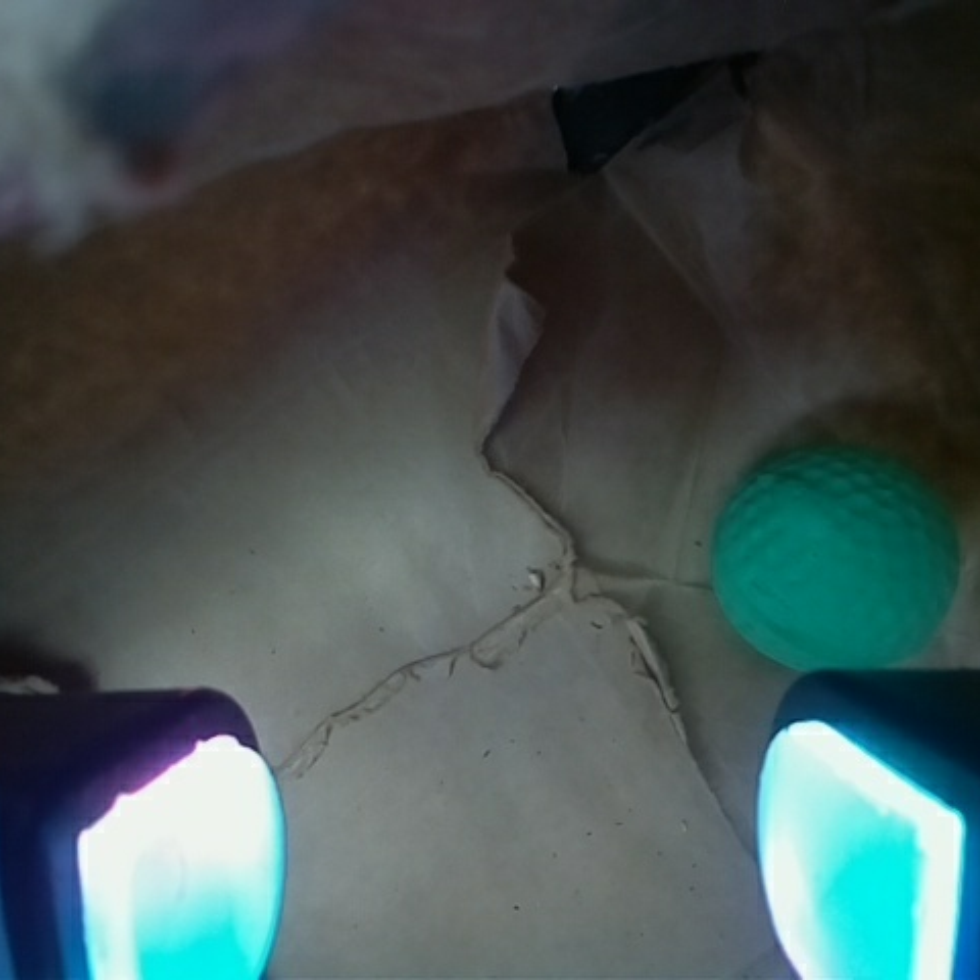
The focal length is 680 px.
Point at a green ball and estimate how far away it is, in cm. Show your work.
Position in the image: (836, 562)
Edge pixels: (713, 558), (958, 558)
Apparent size = 958 − 713 = 245 px
Actual size ≈ 3.8 cm
Depth = focal length × actual size ÷ apparent size = 680 × 3.8 ÷ 245 = 10.5 cm
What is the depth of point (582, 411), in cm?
13.2
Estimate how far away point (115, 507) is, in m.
0.135
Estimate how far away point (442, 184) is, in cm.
12.7
